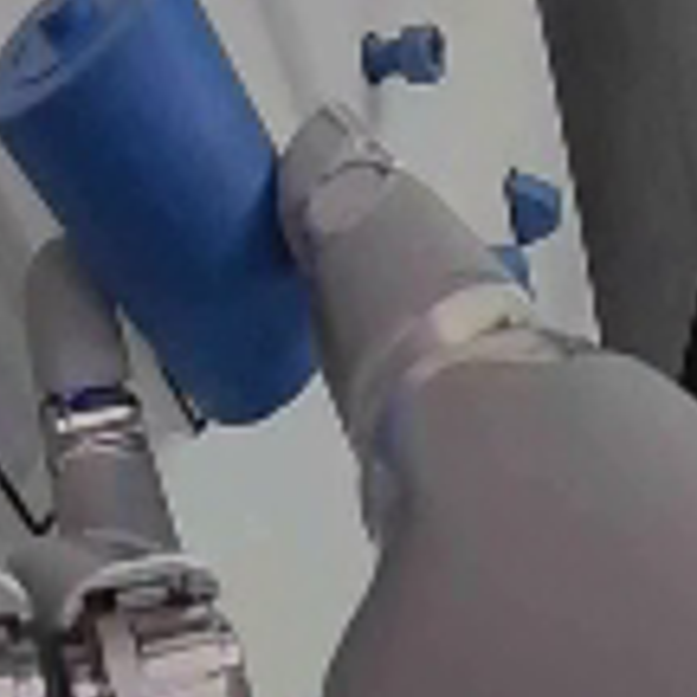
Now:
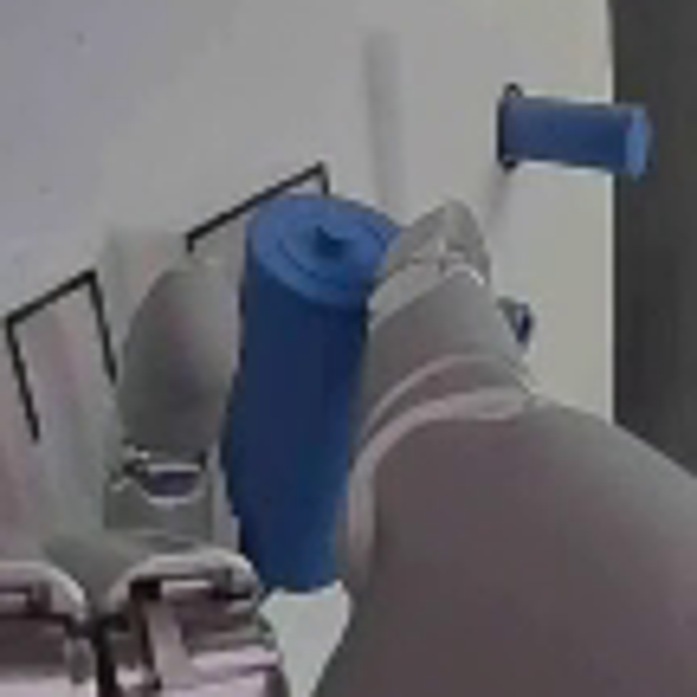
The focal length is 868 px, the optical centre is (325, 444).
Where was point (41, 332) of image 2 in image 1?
out of view
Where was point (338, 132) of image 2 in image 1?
out of view
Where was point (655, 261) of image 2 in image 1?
out of view
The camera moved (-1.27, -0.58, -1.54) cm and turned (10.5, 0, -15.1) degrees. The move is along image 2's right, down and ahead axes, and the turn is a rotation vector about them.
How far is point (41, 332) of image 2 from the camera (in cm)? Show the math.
In image 1: out of view, so can't triangulate
Depth ≈ 15.0 cm
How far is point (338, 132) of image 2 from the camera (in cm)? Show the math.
In image 1: out of view, so can't triangulate
Depth ≈ 20.4 cm
